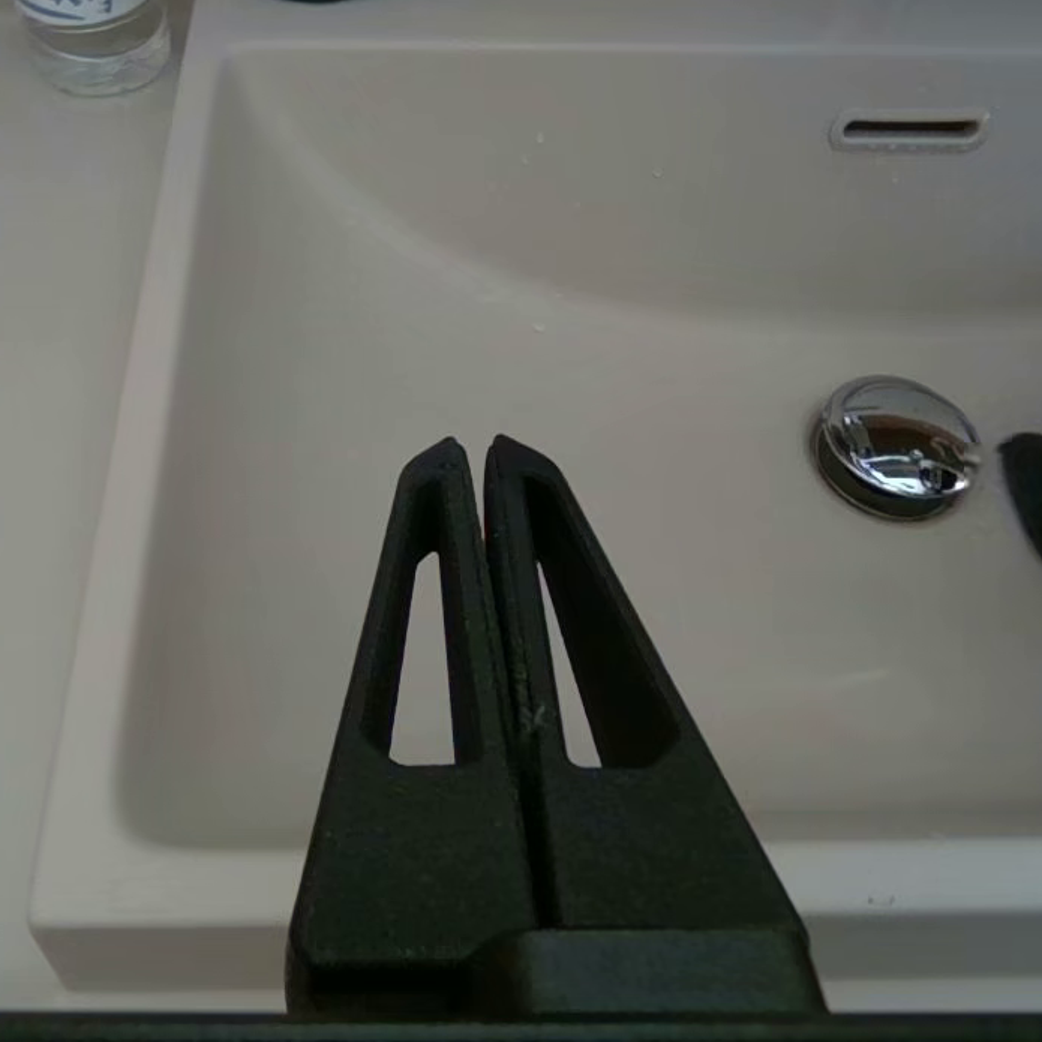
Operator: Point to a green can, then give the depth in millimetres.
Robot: I'd need a view that shows the green can, and this one doesn't.
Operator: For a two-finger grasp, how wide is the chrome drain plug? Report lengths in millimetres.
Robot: Maybe 71 mm.
